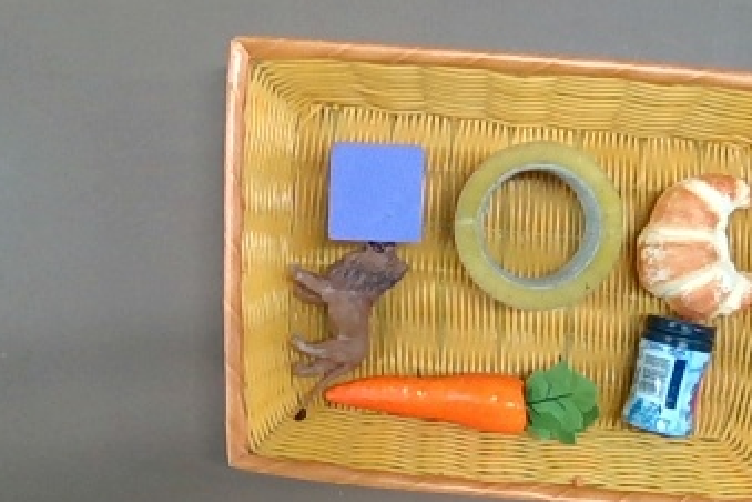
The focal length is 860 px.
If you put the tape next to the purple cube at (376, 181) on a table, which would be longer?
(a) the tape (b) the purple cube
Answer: (a) the tape
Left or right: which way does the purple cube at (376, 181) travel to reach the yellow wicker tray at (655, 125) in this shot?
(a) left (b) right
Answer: (b) right
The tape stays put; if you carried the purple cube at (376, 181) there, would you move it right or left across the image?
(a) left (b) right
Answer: (b) right
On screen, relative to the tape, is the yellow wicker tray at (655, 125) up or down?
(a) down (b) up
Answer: (b) up
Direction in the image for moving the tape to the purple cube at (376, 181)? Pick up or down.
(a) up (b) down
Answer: (a) up
